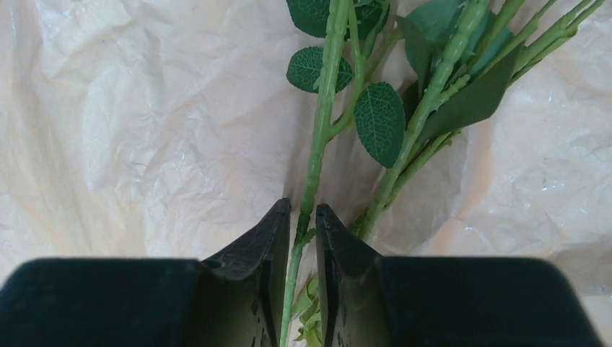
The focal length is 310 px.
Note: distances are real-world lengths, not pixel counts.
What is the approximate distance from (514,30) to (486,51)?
1.2 centimetres

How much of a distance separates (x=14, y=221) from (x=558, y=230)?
12.51 inches

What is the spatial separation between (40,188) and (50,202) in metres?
0.010

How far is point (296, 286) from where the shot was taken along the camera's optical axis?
164 mm

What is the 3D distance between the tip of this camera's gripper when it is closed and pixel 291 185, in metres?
0.013

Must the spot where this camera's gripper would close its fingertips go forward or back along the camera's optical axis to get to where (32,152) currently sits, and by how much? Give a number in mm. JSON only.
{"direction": "forward", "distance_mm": 36}

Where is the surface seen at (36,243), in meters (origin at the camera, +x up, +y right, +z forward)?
(-0.048, -0.191, 0.217)

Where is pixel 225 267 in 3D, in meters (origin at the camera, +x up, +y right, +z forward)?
(-0.022, -0.019, 0.073)

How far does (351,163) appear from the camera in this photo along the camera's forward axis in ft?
0.457

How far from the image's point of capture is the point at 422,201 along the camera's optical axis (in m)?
0.131

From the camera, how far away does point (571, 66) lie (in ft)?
0.339

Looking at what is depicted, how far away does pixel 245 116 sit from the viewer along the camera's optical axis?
14.7 centimetres

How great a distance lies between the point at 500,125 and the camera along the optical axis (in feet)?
0.376

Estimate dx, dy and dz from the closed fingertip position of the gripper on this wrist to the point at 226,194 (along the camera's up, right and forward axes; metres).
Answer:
(0.007, -0.039, 0.011)

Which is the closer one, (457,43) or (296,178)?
(457,43)

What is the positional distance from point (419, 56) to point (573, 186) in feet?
0.246

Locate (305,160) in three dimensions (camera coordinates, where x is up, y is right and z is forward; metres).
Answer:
(0.006, -0.001, 0.145)

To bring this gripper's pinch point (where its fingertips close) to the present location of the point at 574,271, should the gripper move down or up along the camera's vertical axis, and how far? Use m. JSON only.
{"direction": "down", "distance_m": 0.020}

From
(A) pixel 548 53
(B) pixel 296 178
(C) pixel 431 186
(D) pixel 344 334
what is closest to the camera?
(D) pixel 344 334

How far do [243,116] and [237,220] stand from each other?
5.5cm

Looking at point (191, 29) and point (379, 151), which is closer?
point (379, 151)

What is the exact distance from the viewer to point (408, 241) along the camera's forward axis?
5.44 inches

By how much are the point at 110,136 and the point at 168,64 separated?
0.172ft

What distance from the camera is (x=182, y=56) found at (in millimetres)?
144

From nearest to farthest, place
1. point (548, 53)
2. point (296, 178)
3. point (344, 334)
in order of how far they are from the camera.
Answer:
point (344, 334) < point (548, 53) < point (296, 178)

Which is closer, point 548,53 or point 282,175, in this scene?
point 548,53

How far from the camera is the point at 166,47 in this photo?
0.144 m
